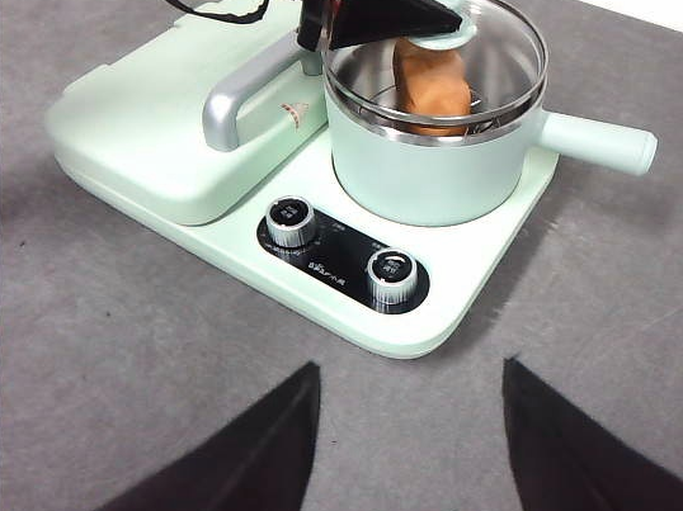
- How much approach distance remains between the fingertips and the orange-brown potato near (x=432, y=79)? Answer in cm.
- about 31 centimeters
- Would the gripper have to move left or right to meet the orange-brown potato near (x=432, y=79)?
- right
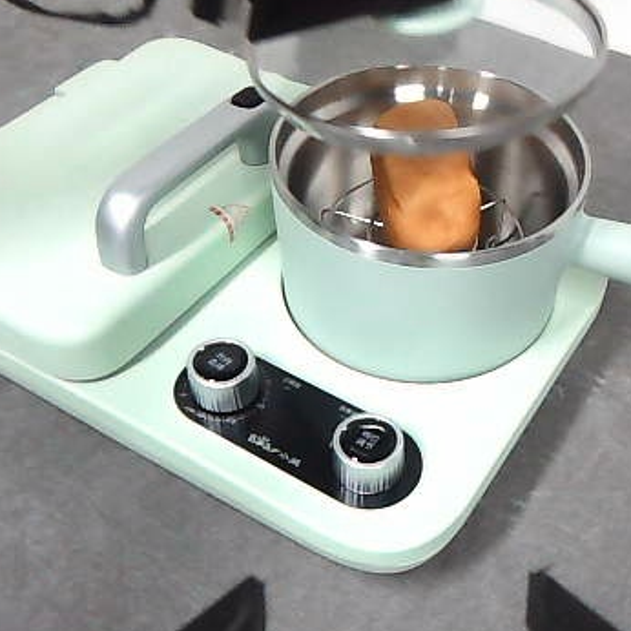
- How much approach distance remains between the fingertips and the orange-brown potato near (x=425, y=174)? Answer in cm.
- about 31 centimeters
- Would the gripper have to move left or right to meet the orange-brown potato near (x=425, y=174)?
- right
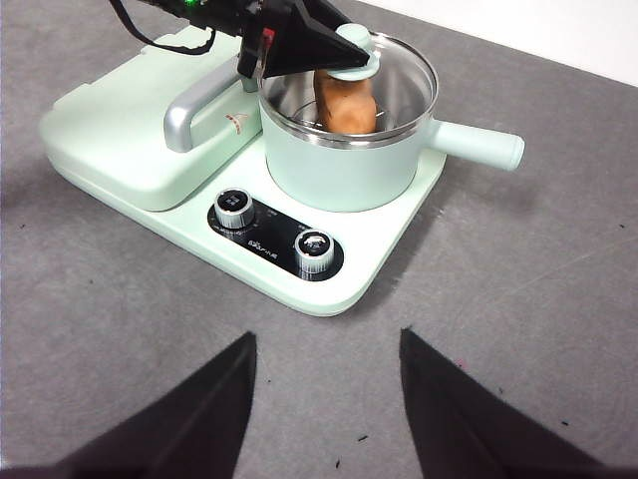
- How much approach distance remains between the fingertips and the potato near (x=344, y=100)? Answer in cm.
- about 30 centimeters
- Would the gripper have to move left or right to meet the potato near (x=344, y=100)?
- right
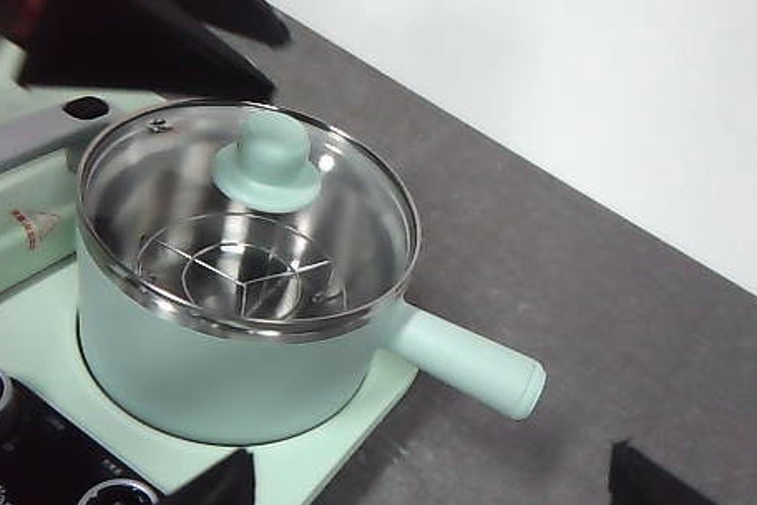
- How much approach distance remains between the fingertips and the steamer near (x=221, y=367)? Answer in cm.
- about 18 centimeters
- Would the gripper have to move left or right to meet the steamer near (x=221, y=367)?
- left
